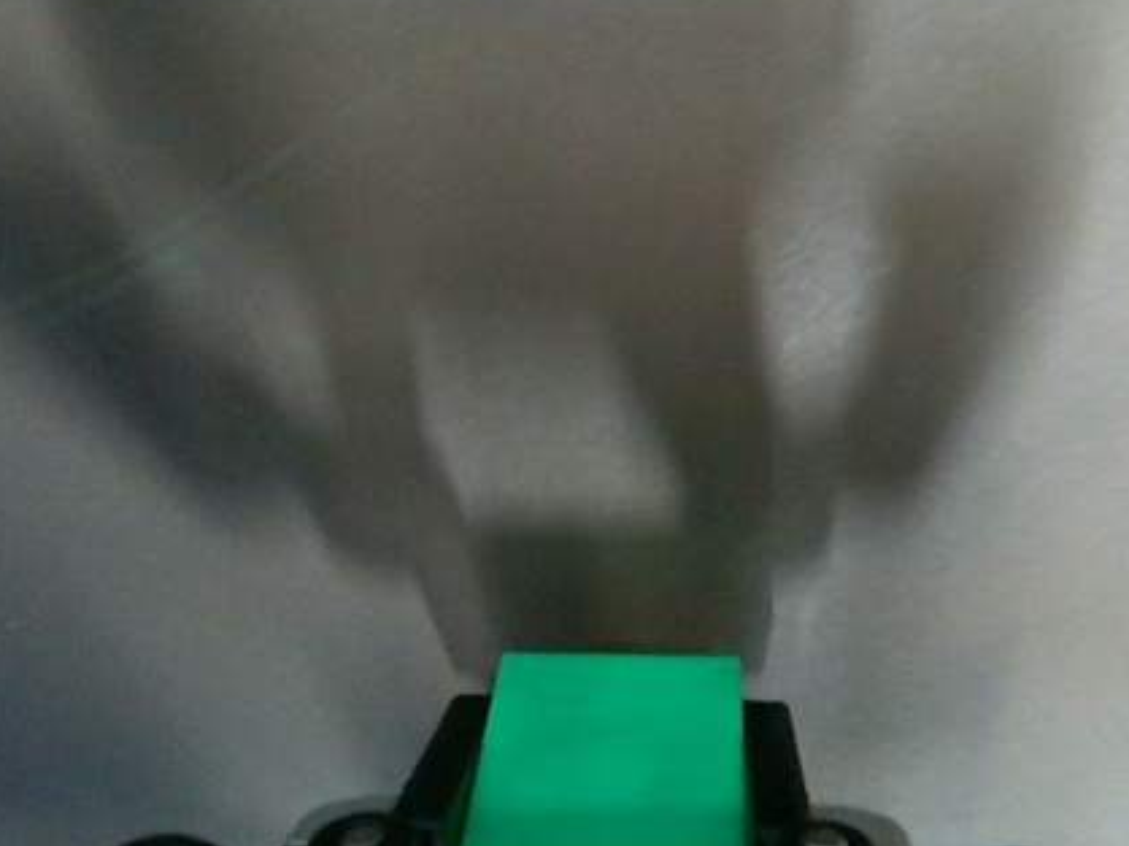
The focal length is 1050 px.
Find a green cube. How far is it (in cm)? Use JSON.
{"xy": [606, 828], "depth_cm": 12.3}
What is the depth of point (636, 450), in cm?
14.5
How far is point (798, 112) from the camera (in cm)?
11.8
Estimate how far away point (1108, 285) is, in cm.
12.8
